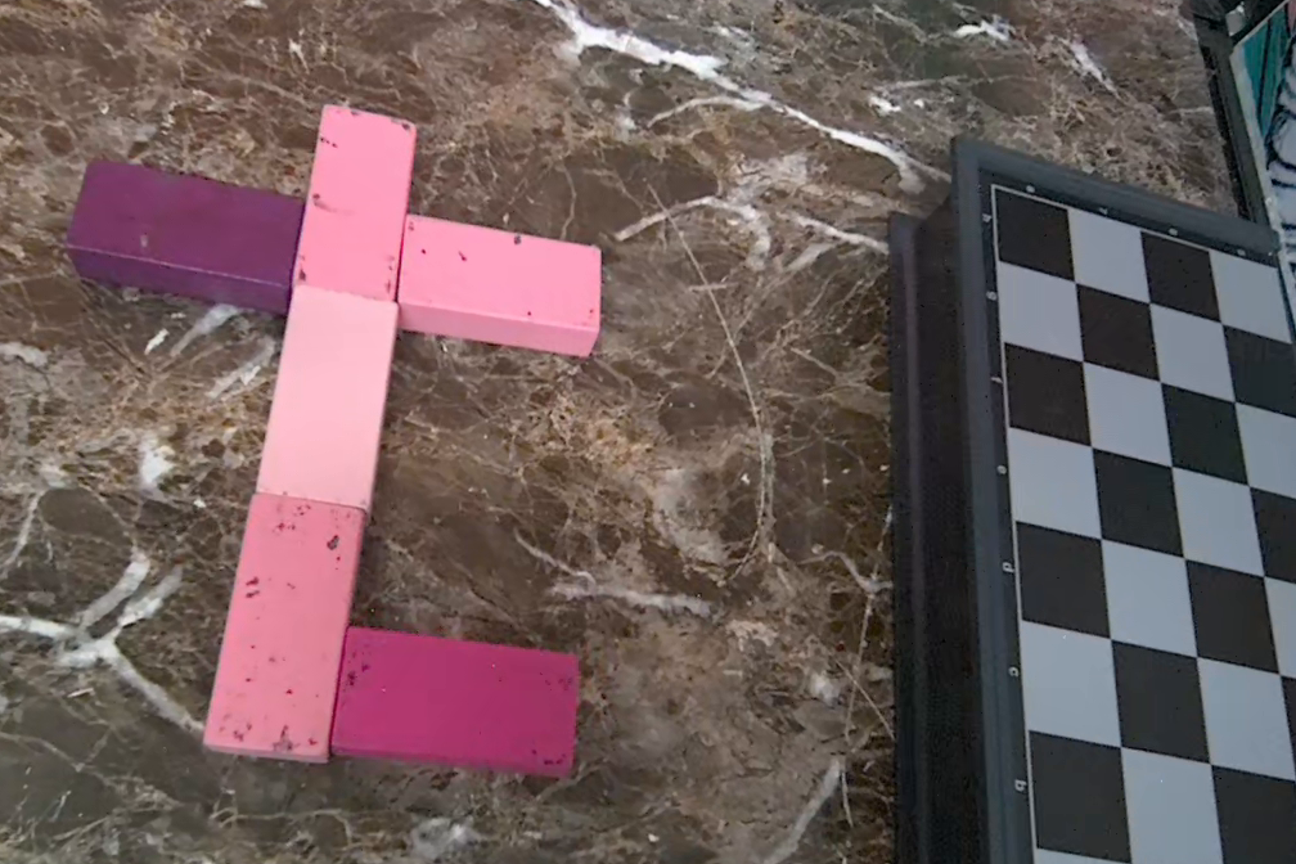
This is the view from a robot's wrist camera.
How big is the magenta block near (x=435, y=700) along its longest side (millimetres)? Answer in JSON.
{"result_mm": 60}
